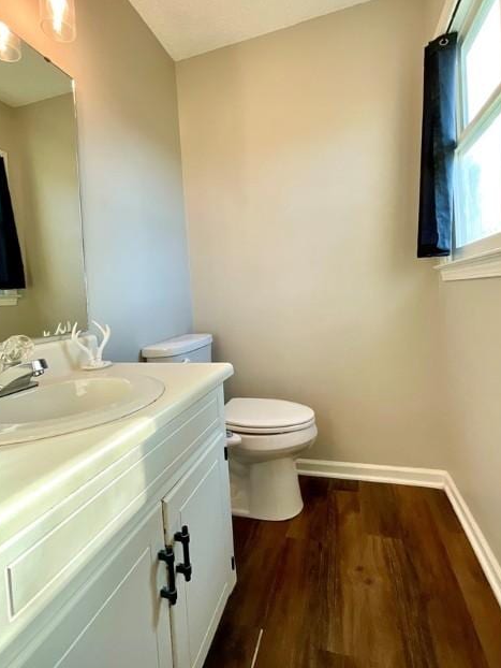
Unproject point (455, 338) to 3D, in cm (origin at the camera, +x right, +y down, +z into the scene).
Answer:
(87, 1, 149)

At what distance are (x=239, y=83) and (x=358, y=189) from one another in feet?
3.04

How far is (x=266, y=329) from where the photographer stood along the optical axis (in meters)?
1.98

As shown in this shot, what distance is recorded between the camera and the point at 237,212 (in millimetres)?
1931

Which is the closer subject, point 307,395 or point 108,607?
point 108,607

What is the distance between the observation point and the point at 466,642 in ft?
3.53

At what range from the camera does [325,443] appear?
1.96 metres

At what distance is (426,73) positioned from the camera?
139cm

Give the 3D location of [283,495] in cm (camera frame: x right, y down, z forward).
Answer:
(15, 73, 164)

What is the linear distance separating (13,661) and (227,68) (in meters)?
2.39

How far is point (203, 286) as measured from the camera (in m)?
2.05

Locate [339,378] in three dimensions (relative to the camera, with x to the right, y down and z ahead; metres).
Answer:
(0.48, 0.23, 1.90)

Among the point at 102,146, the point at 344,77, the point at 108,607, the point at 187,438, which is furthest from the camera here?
the point at 344,77

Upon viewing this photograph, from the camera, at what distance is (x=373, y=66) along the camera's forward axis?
1.64m

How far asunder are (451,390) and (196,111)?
203cm

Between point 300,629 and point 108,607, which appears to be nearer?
point 108,607

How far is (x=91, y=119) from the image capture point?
126 centimetres

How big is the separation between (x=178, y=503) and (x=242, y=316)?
4.29 feet

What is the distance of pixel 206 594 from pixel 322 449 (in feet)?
3.75

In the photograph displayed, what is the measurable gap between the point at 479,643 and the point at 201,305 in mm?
1740

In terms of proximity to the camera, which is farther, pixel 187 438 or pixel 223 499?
pixel 223 499

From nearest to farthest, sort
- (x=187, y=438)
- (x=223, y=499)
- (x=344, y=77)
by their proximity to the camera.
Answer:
(x=187, y=438)
(x=223, y=499)
(x=344, y=77)

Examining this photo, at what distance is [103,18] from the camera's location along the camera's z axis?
4.35 feet
